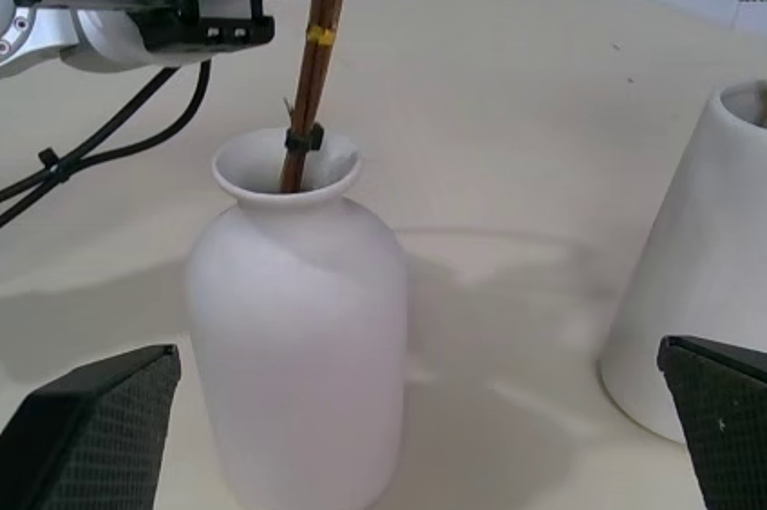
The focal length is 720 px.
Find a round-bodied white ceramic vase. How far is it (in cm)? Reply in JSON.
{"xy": [297, 353], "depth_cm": 20.9}
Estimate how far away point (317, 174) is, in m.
0.218
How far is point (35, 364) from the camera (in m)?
0.334
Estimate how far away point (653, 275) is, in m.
0.272
